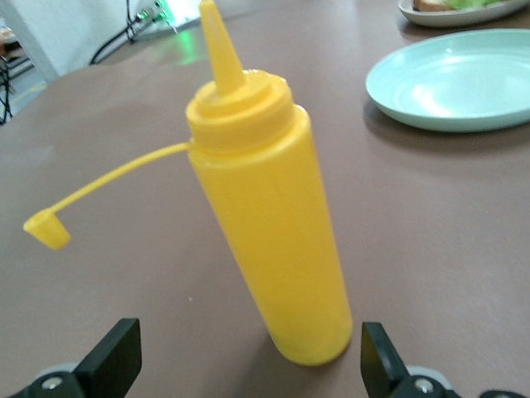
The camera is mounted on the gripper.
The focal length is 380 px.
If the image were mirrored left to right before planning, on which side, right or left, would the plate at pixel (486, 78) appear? left
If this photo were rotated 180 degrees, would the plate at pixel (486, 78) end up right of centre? no
